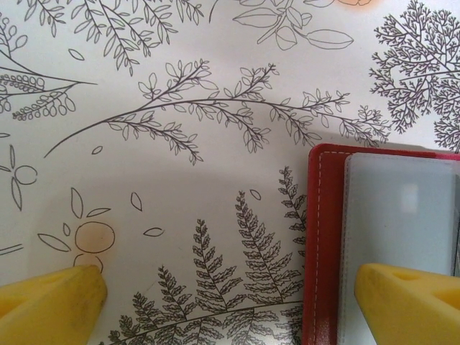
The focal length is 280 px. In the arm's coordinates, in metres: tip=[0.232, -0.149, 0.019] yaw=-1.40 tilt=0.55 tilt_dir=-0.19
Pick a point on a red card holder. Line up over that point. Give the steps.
Red card holder: at (326, 159)
Going straight down, the gripper lands at: (232, 267)
Error right in the image ≈ 0.033 m
Error up in the image ≈ 0.039 m
Image right, in the arm's axes = (cos(yaw), sin(yaw)) = (cos(-1.40), sin(-1.40)) = (0.170, -0.985)
Image up, in the arm's axes = (-sin(yaw), cos(yaw)) = (0.985, 0.170)
Move = error right · image right + error up · image up = 0.033 · (0.170, -0.985) + 0.039 · (0.985, 0.170) = (0.044, -0.026) m
New position = tip + move = (0.232, -0.149) + (0.044, -0.026) = (0.276, -0.175) m
Distance to move = √(0.044² + (-0.026)²) = 0.051 m
Lined up already (within 0.02 m)? 0.051 ≥ 0.02, so no
